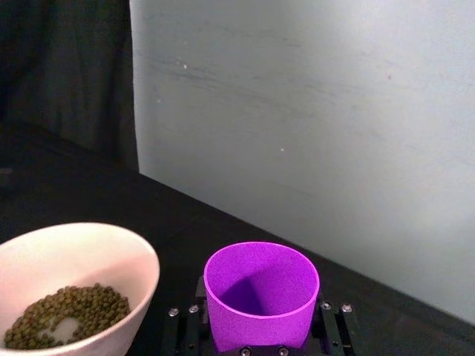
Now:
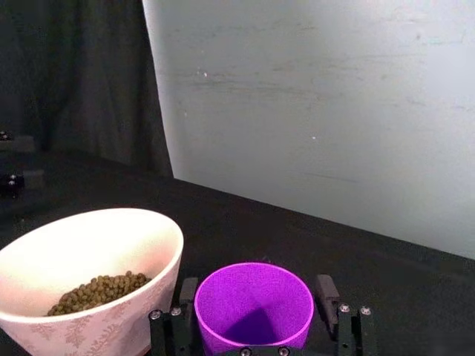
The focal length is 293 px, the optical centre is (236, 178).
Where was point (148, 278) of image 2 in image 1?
[118, 294]
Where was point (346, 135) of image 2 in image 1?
[312, 153]
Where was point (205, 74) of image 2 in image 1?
[184, 66]
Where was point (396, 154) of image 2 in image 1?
[353, 178]
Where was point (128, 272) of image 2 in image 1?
[97, 284]
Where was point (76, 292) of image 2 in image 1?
[41, 303]
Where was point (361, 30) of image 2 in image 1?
[341, 59]
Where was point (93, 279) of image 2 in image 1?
[59, 290]
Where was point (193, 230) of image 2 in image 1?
[160, 238]
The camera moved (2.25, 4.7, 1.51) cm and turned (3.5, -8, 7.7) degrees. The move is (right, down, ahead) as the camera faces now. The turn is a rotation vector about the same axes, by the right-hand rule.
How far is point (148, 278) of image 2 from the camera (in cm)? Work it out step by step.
Match in image 1: (118, 294)
Lens distortion: small
Corrected for the turn = (118, 294) rotated by (-3.5, 8, -7.7) degrees = (178, 322)
Parallax in y = 322 - 278 = 44 px
Pixels from centre = 322 - 178 = 144 px
Depth = (focal length · move down - pixels from centre · move ahead) / parallax = (293 · 4.7 - 144 · 1.51) / 44 = (1377.1 - 217.44) / 44 = 1159.66 / 44 = 26.4 cm
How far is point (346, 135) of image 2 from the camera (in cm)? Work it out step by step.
Match in image 1: (312, 153)
Lens distortion: small
Corrected for the turn = (312, 153) rotated by (-3.5, 8, -7.7) degrees = (354, 157)
Parallax in y = 157 - 135 = 22 px
Pixels from centre = 157 - 178 = -21 px
Depth = (focal length · move down - pixels from centre · move ahead) / parallax = (293 · 4.7 - (-21) · 1.51) / 22 = (1377.1 - (-31.71)) / 22 = 1408.81 / 22 = 64.0 cm
